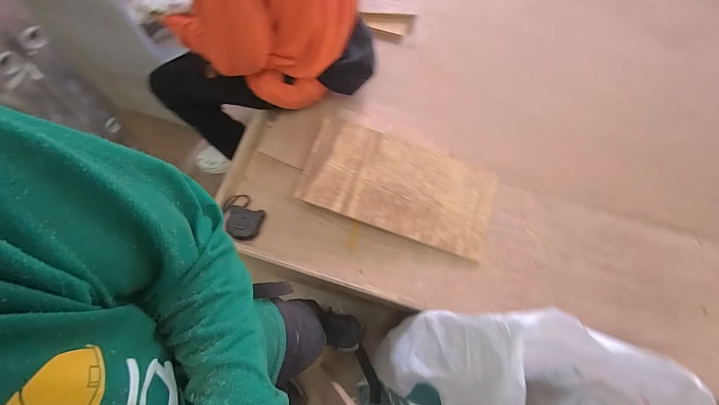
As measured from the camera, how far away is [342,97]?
979mm

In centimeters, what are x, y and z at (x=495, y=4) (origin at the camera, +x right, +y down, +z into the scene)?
(45.0, -65.8, 115.0)

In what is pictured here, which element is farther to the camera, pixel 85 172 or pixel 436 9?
pixel 436 9

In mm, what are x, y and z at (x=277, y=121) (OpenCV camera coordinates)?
(-240, -237, 1011)

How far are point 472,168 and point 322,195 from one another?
415mm

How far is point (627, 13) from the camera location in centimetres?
115.4

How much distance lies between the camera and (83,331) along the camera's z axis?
0.608 ft

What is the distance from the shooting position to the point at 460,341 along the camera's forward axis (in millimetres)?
545

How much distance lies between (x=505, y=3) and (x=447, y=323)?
107.7 cm

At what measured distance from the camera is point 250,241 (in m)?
0.894

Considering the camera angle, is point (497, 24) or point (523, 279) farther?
point (497, 24)

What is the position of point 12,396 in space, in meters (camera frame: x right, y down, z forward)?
(-0.154, 0.086, 0.153)

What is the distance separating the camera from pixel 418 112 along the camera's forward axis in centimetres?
100.3

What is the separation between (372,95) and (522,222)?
0.543 meters

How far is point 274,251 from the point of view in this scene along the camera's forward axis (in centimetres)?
88.3

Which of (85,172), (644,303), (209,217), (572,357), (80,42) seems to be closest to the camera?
(85,172)

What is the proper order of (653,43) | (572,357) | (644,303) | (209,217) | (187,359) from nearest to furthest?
(187,359) → (209,217) → (572,357) → (644,303) → (653,43)

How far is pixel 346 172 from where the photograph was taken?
0.882 metres

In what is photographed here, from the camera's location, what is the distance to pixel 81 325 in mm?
183

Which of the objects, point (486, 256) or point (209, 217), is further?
point (486, 256)

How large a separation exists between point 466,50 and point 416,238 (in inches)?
25.28

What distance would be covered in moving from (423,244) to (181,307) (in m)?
0.660

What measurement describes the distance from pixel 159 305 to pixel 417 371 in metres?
0.485
